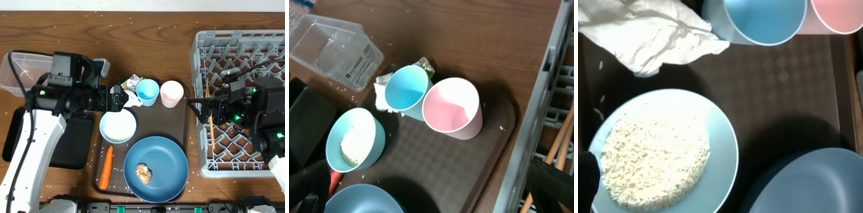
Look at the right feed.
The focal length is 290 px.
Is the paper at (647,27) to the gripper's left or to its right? left
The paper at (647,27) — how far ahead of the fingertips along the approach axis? about 15.6 centimeters
